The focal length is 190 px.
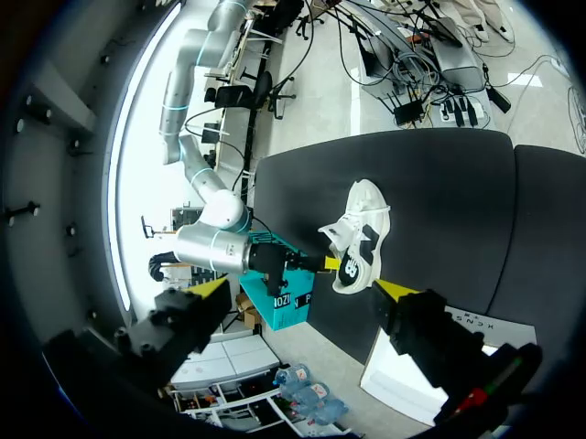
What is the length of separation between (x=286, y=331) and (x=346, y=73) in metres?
3.209

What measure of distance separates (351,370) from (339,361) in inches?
6.88

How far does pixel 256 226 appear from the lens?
3.755 ft

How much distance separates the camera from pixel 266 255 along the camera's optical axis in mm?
397

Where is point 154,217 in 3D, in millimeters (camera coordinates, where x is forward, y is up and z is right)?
(2583, -40, -2401)

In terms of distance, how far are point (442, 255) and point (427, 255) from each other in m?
0.039

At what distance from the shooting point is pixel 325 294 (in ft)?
2.075

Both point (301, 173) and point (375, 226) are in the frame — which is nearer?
point (375, 226)

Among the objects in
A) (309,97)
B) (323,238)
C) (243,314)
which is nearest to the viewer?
(323,238)

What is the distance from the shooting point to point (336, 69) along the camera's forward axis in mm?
1541

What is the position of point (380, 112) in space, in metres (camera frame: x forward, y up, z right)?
(1.187, 0.762, 0.614)

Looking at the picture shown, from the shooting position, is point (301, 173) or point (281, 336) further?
point (281, 336)

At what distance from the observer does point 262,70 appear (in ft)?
10.198

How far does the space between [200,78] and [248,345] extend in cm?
485.7

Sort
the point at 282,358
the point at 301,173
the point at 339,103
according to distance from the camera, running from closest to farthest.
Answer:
1. the point at 301,173
2. the point at 339,103
3. the point at 282,358

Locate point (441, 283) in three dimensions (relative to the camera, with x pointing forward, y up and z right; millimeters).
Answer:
(313, -151, 315)

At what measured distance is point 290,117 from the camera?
89.36 inches

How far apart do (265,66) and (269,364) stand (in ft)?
18.321

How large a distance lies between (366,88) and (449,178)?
937 millimetres

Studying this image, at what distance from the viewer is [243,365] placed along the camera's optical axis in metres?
2.232

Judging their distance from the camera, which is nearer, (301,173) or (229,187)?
(301,173)

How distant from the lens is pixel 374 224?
0.428 m

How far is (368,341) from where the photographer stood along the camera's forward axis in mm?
459
